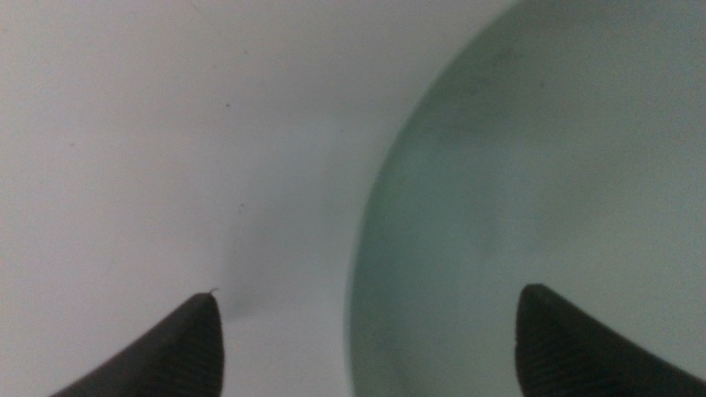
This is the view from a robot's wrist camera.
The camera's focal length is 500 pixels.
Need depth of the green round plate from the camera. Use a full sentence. The distance from the camera to the green round plate is 0.164m.
